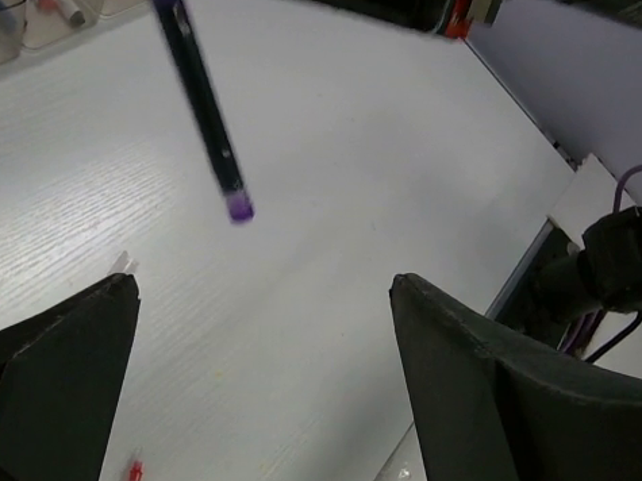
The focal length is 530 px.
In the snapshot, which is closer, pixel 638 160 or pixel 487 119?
pixel 487 119

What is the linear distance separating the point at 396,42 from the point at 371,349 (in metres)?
0.402

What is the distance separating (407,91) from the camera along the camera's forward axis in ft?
2.084

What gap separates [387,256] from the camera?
1.687 feet

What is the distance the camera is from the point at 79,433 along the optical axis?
107mm

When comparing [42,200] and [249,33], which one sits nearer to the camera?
[42,200]

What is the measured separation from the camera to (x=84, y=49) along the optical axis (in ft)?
1.401

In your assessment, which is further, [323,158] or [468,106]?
[468,106]

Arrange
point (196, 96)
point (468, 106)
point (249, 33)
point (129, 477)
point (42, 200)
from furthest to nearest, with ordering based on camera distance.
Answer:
point (468, 106) → point (249, 33) → point (42, 200) → point (129, 477) → point (196, 96)

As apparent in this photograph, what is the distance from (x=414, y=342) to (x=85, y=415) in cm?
7.6

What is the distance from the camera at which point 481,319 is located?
0.355ft

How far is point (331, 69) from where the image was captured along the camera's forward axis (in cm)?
58.1

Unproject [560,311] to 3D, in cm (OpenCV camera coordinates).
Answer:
(25.3, 7.5, 57.9)

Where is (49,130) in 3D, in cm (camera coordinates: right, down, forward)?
(-20.6, -8.4, 38.4)

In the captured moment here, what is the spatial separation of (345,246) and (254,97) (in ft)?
0.550

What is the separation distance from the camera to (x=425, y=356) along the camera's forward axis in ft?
0.391

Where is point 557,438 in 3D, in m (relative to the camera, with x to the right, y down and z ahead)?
(0.027, 0.023, 0.063)

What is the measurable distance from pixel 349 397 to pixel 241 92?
294 millimetres

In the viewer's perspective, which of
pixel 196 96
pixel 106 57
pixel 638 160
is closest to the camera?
pixel 196 96

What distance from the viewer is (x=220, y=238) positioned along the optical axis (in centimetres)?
42.7

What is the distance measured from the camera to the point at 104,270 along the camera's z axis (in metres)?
0.367

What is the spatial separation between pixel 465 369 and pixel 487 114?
0.667m

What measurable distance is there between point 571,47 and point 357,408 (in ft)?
1.936
